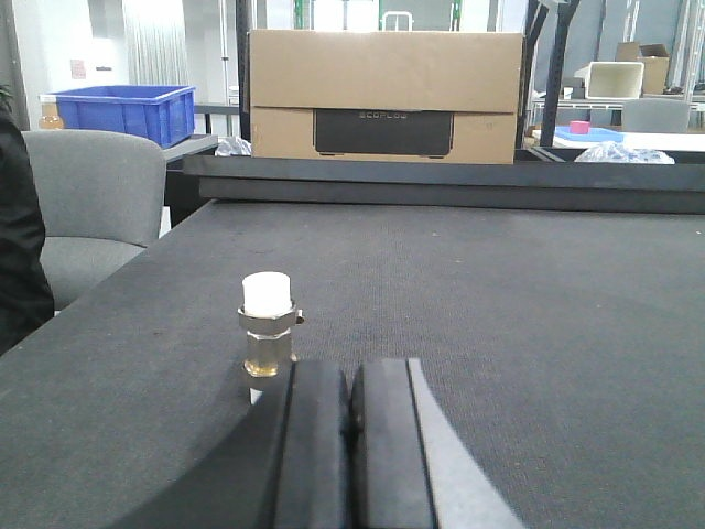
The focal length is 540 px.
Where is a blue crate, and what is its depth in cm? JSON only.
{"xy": [120, 109], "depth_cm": 137.0}
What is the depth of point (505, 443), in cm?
34.4
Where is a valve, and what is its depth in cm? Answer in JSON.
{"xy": [270, 326], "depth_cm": 34.6}
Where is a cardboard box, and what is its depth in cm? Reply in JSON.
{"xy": [384, 94], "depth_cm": 87.3}
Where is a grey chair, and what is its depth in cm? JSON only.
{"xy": [94, 208], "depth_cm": 107.1}
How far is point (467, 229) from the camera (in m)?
0.800
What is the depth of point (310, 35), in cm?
89.1
